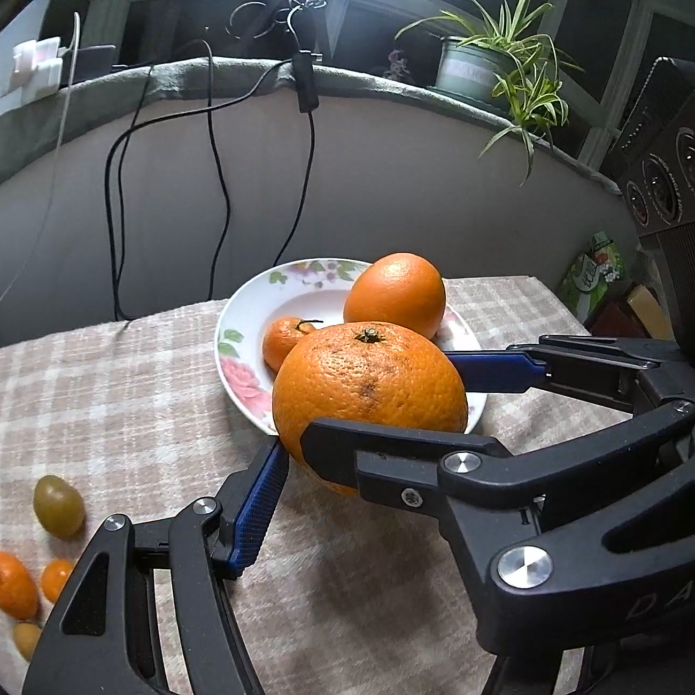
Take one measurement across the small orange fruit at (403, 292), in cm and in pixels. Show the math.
True span ≈ 6.0 cm
Opposite edges: (354, 282), (445, 301)
Span in pixels = √((445 − 354)² + (301 − 282)²) = 93 px
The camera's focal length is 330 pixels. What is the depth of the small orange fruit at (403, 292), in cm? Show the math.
Distance from the camera = focal length × true span / span in pixels = 330 × 6.0 / 93 = 21.3 cm
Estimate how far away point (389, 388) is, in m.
0.094
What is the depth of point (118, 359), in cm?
18.2
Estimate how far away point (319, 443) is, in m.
0.083
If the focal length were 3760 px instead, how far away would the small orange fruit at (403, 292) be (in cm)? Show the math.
Distance from the camera = focal length × true span / span in pixels = 3760 × 6.0 / 93 = 242.6 cm
